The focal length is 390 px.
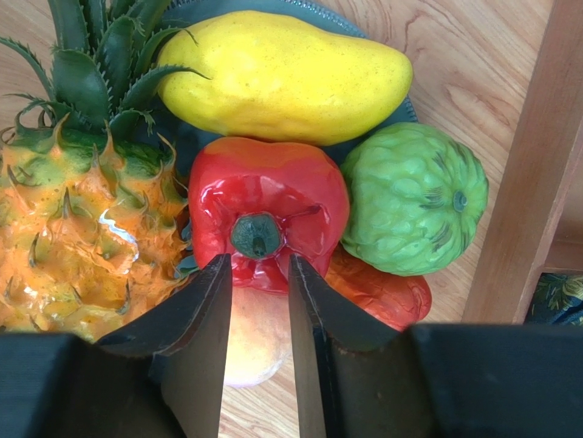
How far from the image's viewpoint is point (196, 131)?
0.751 feet

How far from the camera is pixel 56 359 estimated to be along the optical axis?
0.031 metres

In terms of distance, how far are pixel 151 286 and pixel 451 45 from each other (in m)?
0.212

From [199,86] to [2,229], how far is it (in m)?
0.098

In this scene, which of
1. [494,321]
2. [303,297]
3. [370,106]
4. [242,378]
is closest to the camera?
[303,297]

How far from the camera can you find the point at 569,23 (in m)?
0.217

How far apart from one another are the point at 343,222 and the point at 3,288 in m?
0.138

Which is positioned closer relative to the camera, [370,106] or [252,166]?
[252,166]

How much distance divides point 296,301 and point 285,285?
0.075 metres

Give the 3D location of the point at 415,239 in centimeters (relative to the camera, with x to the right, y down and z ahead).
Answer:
(5.3, 0.9, 17.2)

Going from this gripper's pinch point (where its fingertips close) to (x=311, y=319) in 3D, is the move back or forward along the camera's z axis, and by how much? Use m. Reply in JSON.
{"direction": "back", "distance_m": 0.063}

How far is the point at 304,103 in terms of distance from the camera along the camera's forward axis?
0.565ft

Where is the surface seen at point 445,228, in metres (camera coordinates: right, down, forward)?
(0.065, 0.004, 0.173)

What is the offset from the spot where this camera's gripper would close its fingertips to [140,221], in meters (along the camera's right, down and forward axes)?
(-0.049, -0.015, 0.006)

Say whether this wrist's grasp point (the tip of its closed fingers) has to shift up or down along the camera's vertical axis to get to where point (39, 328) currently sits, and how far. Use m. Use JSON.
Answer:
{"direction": "down", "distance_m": 0.026}

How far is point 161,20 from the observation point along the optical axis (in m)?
0.190

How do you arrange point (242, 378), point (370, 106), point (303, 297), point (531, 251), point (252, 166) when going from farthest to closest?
point (531, 251) → point (242, 378) → point (370, 106) → point (252, 166) → point (303, 297)

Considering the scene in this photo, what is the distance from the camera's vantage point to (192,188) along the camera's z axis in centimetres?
15.9

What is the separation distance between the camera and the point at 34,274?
0.459 feet

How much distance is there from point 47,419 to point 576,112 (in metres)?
0.250

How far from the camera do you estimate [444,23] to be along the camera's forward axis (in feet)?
0.750

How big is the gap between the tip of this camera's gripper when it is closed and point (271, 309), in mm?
54

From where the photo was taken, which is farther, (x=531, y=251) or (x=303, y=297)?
(x=531, y=251)

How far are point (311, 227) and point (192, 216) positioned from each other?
50 mm

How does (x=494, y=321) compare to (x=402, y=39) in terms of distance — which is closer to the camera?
(x=402, y=39)

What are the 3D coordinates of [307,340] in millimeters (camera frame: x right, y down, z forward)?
(3, 26, 83)

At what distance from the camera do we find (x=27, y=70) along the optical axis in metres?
0.219
